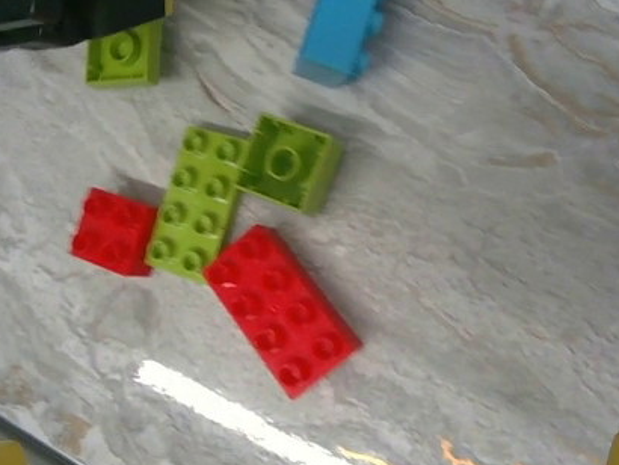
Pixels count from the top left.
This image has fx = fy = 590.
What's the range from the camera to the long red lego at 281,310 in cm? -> 22.9
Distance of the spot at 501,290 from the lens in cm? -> 22.3
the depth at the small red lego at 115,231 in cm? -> 25.3
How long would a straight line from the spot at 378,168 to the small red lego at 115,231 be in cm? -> 11.5
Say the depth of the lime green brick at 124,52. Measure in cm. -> 25.6
